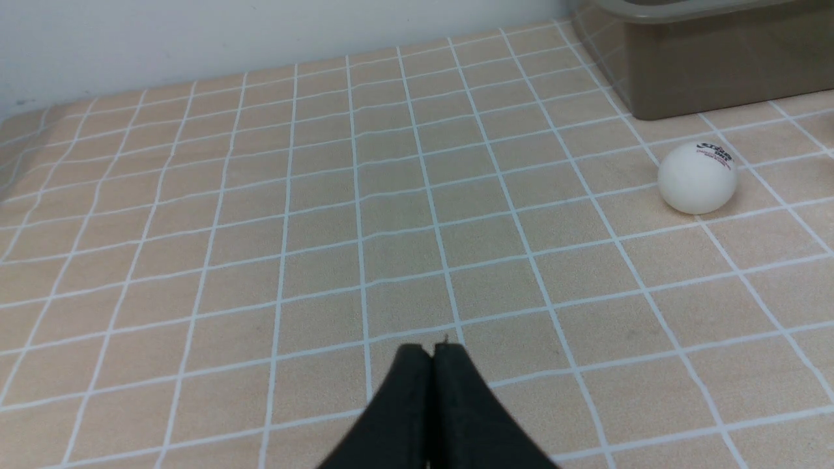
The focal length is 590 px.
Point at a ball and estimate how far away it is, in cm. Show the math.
Position in the image: (696, 173)
Edges: (697, 141), (697, 214)
Size in pixels = 214 − 141 = 73 px
Real size ≈ 3.8 cm
Distance = focal length × real size ÷ size in pixels = 590 × 3.8 ÷ 73 = 30.7 cm
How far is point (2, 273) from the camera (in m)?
0.362
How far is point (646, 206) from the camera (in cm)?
32.7
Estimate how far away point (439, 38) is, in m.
0.530
